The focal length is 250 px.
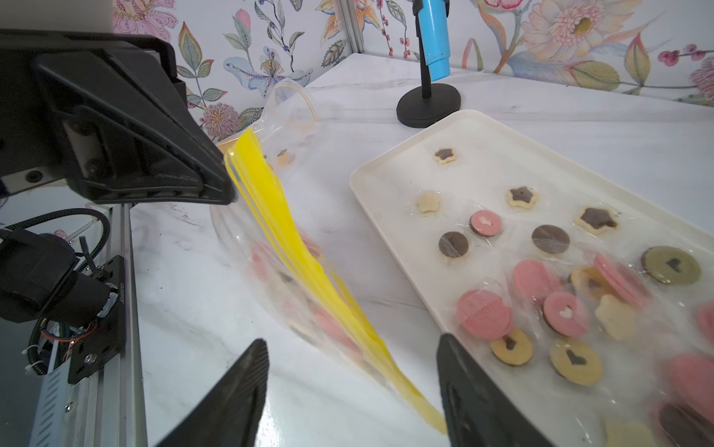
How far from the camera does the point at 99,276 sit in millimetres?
430

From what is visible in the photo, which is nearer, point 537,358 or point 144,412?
point 537,358

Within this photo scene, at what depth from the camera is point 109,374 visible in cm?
32.5

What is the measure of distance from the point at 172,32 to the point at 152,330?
1.805 feet

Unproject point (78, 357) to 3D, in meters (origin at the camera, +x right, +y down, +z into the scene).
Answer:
(-0.374, 0.185, 0.346)

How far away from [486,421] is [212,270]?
401 mm

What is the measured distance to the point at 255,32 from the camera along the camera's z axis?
615mm

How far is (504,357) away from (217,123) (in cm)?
73.5

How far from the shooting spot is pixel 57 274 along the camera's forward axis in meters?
0.321

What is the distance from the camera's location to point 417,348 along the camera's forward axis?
0.777 ft

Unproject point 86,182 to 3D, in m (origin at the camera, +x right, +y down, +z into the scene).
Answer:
(-0.119, -0.013, 0.113)

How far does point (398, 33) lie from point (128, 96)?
2.212 feet

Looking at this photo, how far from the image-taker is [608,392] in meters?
0.176

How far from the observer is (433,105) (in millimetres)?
438

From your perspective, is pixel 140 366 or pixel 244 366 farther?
pixel 140 366

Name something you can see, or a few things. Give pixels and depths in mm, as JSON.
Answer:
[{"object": "yellow zip strip", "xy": [277, 232], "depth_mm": 97}]

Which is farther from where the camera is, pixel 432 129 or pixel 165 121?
pixel 432 129

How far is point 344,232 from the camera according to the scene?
34.8 cm
